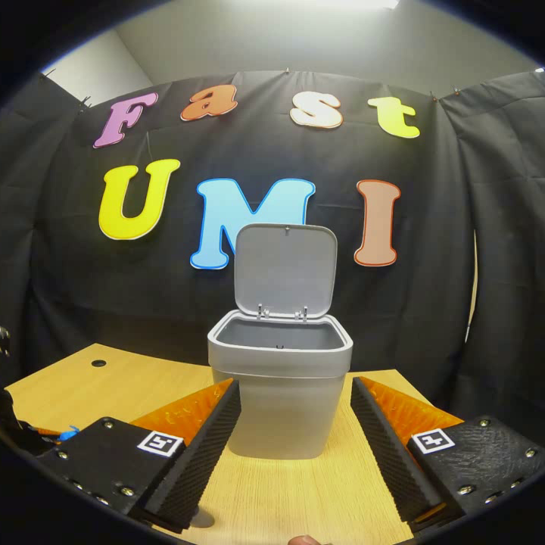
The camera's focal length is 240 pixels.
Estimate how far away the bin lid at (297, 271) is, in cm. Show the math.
True size ≈ 19.1 cm
Opposite edges: (234, 268), (334, 273)
Apparent size = √((334 - 234)² + (273 - 268)²) = 100 px
Depth = focal length · true size / apparent size = 240 · 19.1 / 100 = 45.8 cm
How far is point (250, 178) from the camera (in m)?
0.633
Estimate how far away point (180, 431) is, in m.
0.078
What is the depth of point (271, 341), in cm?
47.9
